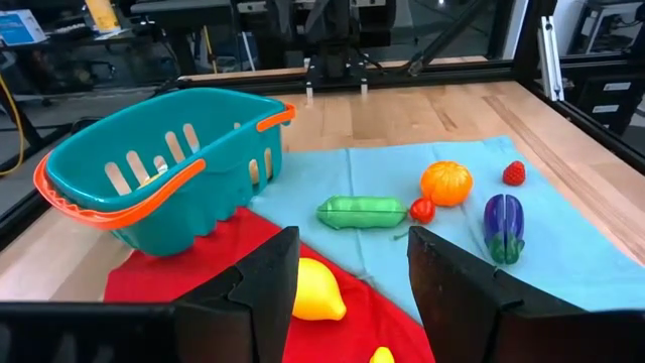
(1) Which fits the blank to make this false, farther from or closer to: 'the lemon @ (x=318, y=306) is ___ the camera than the small red strawberry @ (x=514, y=177)'?
1: farther from
2: closer to
Solution: 1
(2) Counting the small red strawberry @ (x=514, y=177) and the lemon, how many lie further left in the image than the lemon: none or one?
1: one
2: none
Solution: 2
(3) Which is horizontally closer to the right edge of the image, the lemon or the small red strawberry @ (x=514, y=177)?
1: the lemon
2: the small red strawberry
Solution: 2
(4) With y growing downward, would a filter keeping objects whose y is greater than the y of the lemon keep the small red strawberry @ (x=514, y=177)?
1: yes
2: no
Solution: 2
